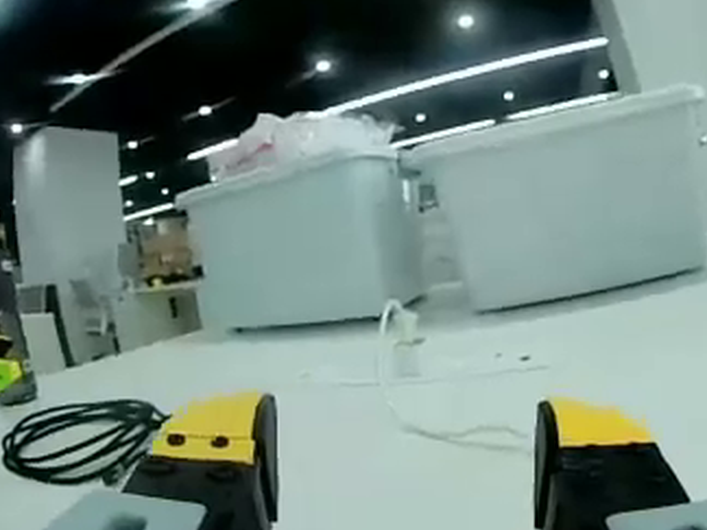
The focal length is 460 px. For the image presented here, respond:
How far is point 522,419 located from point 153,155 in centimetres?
610.3

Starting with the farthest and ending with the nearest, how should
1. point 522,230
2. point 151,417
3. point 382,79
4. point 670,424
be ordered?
point 382,79 > point 522,230 > point 151,417 > point 670,424

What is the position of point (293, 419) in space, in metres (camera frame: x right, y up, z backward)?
(-0.052, -0.130, -0.369)

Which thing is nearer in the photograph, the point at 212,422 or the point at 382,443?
the point at 212,422

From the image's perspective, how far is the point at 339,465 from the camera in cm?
27.2

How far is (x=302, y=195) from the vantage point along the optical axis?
734 millimetres

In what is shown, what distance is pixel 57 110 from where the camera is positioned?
14.128 ft

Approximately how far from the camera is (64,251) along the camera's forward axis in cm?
429.7

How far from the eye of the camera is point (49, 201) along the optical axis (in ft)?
13.993

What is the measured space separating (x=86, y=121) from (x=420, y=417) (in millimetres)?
5728

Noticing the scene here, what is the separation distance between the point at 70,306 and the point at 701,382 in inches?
200.83

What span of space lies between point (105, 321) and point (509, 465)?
454.2cm

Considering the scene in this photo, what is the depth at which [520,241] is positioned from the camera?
0.570 metres

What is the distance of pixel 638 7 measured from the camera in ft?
6.582

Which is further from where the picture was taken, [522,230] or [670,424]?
[522,230]

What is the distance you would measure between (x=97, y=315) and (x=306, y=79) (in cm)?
337.3

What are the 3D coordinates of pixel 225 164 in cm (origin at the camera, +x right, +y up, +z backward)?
(-26.3, 19.5, -90.1)

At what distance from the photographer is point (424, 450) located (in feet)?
0.886

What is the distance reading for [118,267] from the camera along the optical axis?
3941 mm

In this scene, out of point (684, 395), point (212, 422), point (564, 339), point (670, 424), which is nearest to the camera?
point (212, 422)

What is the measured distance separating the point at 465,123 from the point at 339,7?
2.112 m

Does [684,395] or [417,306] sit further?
[417,306]

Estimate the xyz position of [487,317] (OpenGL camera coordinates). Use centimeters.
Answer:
(17.8, -7.4, -60.2)
